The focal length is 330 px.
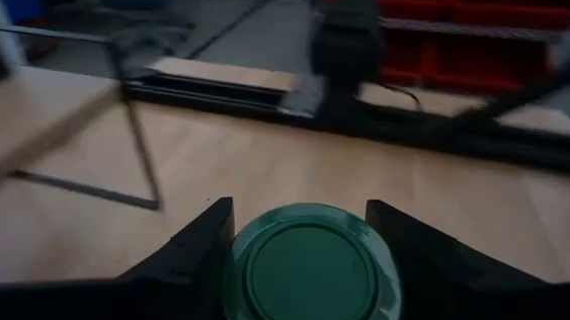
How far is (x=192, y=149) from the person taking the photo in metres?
0.437

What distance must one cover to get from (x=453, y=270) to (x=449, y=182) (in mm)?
378

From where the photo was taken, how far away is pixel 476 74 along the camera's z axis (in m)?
1.586

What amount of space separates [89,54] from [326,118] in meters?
2.944

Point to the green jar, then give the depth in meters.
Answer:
[304, 273], 0.074 meters

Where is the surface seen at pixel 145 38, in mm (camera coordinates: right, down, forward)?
(-1256, -1087, 2887)

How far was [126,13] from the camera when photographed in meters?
2.536

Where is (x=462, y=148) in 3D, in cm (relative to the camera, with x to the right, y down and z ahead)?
(23.1, -1.5, 43.1)

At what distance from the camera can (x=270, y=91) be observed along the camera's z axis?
53.3 centimetres

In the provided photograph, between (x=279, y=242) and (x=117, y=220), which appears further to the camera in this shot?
(x=117, y=220)

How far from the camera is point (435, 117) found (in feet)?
1.551

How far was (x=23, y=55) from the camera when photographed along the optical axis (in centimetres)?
246.8

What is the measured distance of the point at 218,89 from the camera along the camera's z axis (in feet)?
1.785

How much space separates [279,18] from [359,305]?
3.913 metres

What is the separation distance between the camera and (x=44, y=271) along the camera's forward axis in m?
0.287

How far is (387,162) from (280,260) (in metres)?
0.377

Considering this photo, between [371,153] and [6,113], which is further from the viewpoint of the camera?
[371,153]

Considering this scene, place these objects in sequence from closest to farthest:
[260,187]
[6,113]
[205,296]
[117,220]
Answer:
[205,296] < [6,113] < [117,220] < [260,187]
